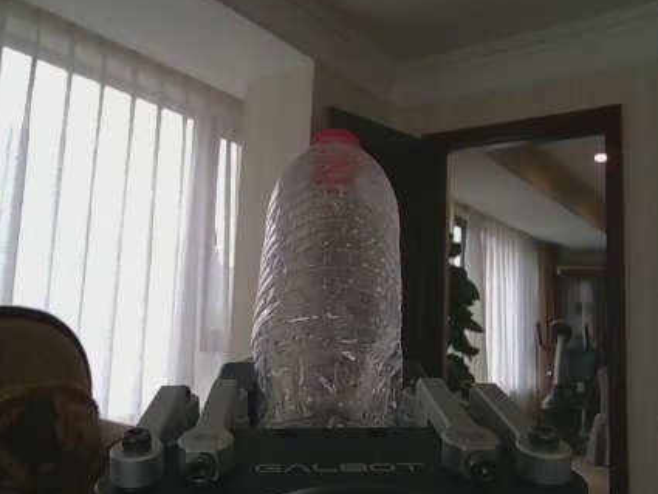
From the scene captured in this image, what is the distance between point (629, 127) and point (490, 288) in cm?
114.5

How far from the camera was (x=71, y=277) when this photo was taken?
2671mm

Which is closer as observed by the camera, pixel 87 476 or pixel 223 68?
pixel 87 476

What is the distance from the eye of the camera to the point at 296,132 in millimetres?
2690

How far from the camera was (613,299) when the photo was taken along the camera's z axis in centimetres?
254.9

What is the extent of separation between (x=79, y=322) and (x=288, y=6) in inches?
65.14

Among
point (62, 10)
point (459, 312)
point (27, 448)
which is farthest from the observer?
point (459, 312)

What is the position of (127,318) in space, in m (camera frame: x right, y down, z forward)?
(-0.973, 0.344, 2.898)

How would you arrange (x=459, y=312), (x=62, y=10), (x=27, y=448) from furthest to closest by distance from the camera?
1. (x=459, y=312)
2. (x=62, y=10)
3. (x=27, y=448)

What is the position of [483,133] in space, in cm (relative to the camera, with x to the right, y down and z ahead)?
(73.8, -54.3, 296.3)

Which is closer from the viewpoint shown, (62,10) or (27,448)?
(27,448)

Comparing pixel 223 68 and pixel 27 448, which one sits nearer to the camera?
pixel 27 448

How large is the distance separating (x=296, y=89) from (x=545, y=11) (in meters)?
1.10

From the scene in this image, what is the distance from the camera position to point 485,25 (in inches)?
109.81

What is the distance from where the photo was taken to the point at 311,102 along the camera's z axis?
104.91 inches

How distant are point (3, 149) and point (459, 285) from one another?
2.25 m

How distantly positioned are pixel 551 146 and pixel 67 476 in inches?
93.91

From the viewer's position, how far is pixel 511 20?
272.5 cm

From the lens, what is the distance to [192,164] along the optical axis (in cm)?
329.0

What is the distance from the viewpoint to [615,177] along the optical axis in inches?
102.66

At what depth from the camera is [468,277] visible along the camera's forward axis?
3276 millimetres

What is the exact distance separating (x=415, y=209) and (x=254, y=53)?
1.03m

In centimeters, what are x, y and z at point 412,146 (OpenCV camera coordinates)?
(39.2, -47.7, 290.6)
